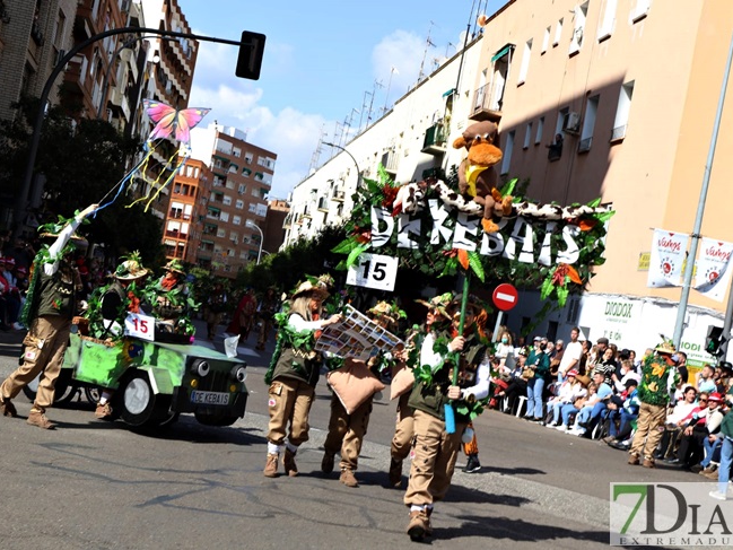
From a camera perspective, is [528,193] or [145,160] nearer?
[145,160]

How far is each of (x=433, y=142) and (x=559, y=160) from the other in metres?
20.3

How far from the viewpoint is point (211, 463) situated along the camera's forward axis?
36.7ft

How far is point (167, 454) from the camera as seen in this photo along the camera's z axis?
37.3ft

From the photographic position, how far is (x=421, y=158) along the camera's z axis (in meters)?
65.0

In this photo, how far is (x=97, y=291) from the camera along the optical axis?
1336 centimetres

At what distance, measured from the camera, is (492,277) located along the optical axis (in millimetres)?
10741

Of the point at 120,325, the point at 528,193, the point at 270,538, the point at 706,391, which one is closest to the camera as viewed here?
the point at 270,538

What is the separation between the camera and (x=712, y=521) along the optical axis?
13054mm

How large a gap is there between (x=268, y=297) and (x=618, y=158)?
12.1 m

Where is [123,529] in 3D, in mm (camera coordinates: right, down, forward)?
(-1525, 1596, 7685)

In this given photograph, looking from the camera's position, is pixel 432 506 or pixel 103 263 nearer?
pixel 432 506

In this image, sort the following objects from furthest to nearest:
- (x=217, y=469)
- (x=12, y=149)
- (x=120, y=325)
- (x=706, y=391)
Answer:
1. (x=12, y=149)
2. (x=706, y=391)
3. (x=120, y=325)
4. (x=217, y=469)

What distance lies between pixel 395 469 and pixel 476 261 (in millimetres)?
2785

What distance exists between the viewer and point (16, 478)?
28.9 feet

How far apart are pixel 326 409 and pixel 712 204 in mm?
15902

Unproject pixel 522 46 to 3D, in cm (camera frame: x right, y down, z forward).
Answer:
(598, -875, 4714)

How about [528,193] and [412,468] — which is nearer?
[412,468]

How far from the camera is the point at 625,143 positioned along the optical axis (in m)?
33.7

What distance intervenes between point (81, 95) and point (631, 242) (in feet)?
91.4

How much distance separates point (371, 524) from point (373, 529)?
18 centimetres

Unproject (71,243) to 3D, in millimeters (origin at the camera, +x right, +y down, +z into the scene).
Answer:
(-2978, -319, 12355)

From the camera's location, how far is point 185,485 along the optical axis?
32.1ft
